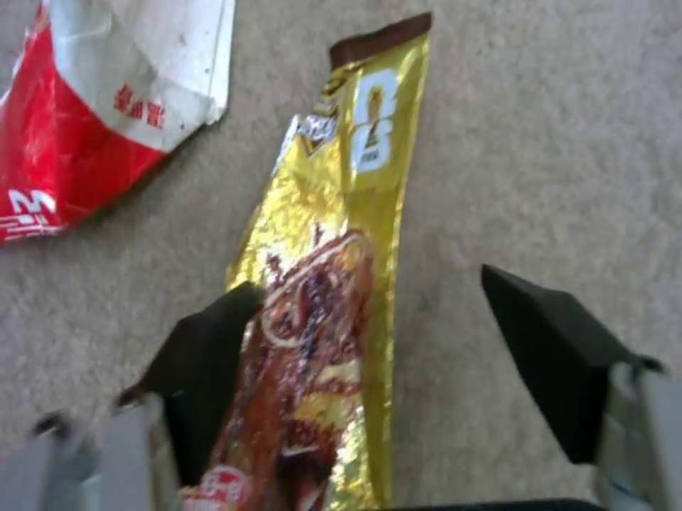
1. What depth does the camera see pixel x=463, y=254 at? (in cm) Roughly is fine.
I'd estimate 15 cm.
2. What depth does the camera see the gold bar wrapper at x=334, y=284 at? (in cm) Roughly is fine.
I'd estimate 13 cm.
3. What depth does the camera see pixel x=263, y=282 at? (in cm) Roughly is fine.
I'd estimate 13 cm.
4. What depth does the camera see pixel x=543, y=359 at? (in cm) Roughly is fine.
I'd estimate 10 cm.
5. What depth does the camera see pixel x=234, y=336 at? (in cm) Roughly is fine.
I'd estimate 11 cm.
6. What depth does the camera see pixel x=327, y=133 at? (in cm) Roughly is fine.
I'd estimate 14 cm.
